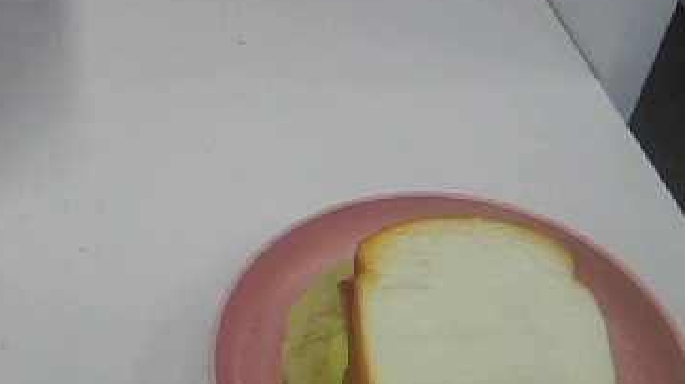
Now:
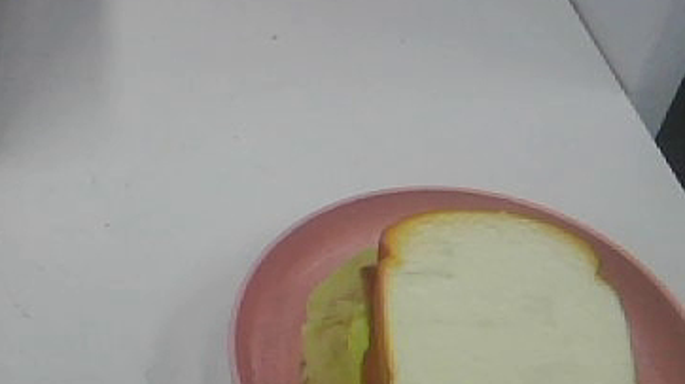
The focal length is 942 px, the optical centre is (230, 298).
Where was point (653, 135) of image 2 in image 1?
[626, 119]
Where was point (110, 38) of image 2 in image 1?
[75, 54]
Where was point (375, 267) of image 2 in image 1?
[352, 282]
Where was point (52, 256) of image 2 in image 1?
[27, 286]
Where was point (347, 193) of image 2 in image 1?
[321, 202]
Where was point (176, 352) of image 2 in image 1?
[158, 378]
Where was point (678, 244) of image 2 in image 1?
[655, 234]
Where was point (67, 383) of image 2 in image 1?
out of view
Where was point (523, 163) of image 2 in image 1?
[496, 159]
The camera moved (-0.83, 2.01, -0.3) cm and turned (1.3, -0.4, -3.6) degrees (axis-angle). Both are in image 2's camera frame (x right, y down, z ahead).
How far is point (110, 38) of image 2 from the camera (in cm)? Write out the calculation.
In image 1: (75, 54)
Lens distortion: small
Corrected for the turn = (75, 54) rotated by (-1.3, 0.4, 3.6) degrees = (97, 68)
Parallax in y = 68 - 38 = 30 px
Pixels from centre = 68 - 298 = -230 px
Depth = (focal length * move down - pixels from centre * move ahead) / parallax = (942 * 2.01 - (-230) * (-0.3)) / 30 = (1893.42 - 69) / 30 = 1824.42 / 30 = 60.8 cm
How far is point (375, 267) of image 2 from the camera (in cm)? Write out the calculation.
In image 1: (352, 282)
Lens distortion: small
Corrected for the turn = (352, 282) rotated by (-1.3, 0.4, 3.6) degrees = (359, 311)
Parallax in y = 311 - 267 = 44 px
Pixels from centre = 311 - 298 = 13 px
Depth = (focal length * move down - pixels from centre * move ahead) / parallax = (942 * 2.01 - 13 * (-0.3)) / 44 = (1893.42 - (-3.9)) / 44 = 1897.32 / 44 = 43.1 cm
